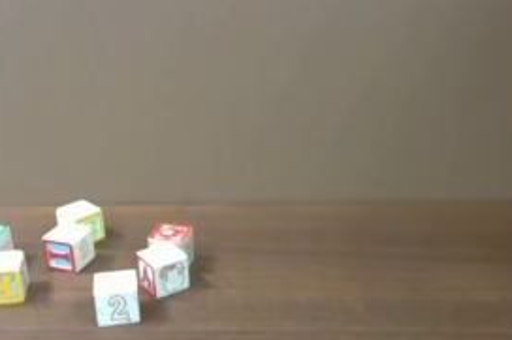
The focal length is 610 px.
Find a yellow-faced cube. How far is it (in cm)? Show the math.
Pixel: (4, 263)
Edge pixels: (2, 250), (2, 303)
Size in pixels = 303 - 250 = 53 px
Actual size ≈ 4.0 cm
Depth = focal length * actual size / size in pixels = 610 * 4.0 / 53 = 46.0 cm
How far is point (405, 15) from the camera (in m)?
0.564
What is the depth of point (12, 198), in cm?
63.0
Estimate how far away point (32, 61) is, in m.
0.572
